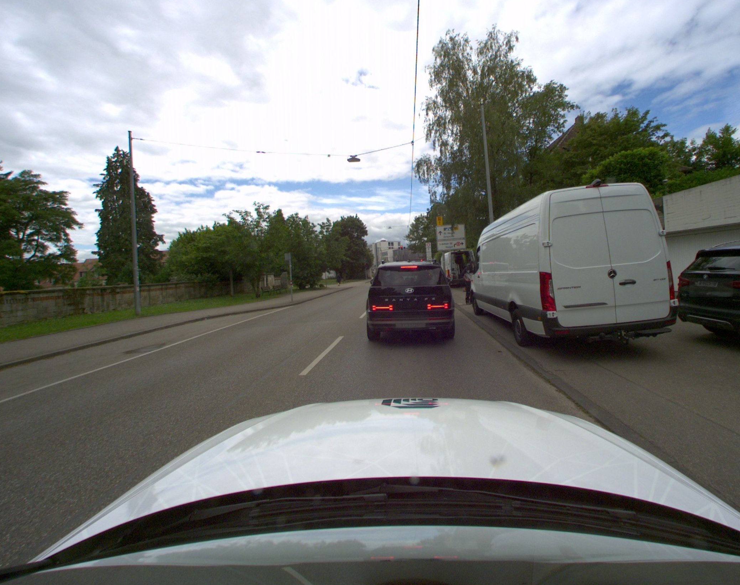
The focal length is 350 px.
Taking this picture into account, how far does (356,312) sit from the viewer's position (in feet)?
42.4

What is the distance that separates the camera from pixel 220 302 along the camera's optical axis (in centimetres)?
2372

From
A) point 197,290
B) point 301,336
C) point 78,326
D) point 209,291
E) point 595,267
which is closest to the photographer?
point 595,267

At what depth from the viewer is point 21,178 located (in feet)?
136

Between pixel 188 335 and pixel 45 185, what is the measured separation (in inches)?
1848

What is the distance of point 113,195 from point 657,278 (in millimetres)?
60225

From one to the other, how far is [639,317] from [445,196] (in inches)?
877

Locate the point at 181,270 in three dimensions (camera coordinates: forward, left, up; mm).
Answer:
(30330, 15381, 1890)

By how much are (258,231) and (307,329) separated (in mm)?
16241

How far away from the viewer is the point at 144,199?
51.1m

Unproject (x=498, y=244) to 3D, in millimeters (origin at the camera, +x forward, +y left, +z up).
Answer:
(7266, -2854, 1046)

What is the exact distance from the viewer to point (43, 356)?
917cm

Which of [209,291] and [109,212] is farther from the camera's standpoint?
[109,212]

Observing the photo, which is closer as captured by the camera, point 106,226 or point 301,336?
point 301,336

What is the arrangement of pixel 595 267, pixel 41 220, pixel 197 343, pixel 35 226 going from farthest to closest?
pixel 41 220, pixel 35 226, pixel 197 343, pixel 595 267

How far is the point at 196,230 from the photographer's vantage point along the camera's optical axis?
108 feet

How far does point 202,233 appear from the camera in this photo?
107ft

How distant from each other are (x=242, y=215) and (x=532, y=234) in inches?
846

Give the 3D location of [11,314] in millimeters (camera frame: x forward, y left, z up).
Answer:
(14833, 13551, -764)

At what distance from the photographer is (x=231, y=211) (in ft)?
75.5

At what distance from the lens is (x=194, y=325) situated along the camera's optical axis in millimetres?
13930

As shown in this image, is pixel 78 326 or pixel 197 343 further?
pixel 78 326

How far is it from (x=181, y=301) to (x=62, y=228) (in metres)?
30.5
